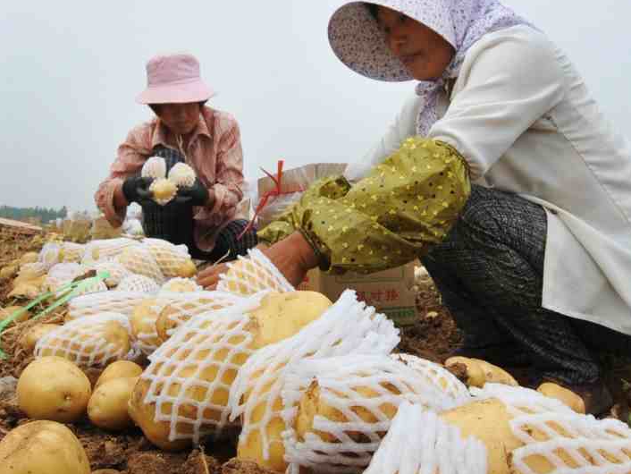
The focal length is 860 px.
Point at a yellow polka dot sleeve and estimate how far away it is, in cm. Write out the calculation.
Location: (381, 209)
Endpoints: (265, 241), (466, 175)
Apparent size = √((466 − 265)² + (241 − 175)²) = 212 px
Actual size ≈ 35.4 cm
Distance = focal length × actual size ÷ apparent size = 860 × 35.4 ÷ 212 = 143.6 cm
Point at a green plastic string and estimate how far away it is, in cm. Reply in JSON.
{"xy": [38, 300], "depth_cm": 182.8}
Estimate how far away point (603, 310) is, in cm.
162.5
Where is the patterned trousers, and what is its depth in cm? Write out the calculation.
Location: (514, 293)
Endpoints: (456, 223), (593, 379)
Apparent size = √((593 − 456)² + (379 − 223)²) = 208 px
Actual size ≈ 39.8 cm
Distance = focal length × actual size ÷ apparent size = 860 × 39.8 ÷ 208 = 164.6 cm
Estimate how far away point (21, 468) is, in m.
0.94
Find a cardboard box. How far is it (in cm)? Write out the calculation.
Location: (373, 290)
Endpoints: (306, 277), (415, 298)
Apparent size = √((415 − 306)² + (298 − 277)²) = 111 px
Actual size ≈ 27.1 cm
Distance = focal length × actual size ÷ apparent size = 860 × 27.1 ÷ 111 = 210.0 cm
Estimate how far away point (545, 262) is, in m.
1.59
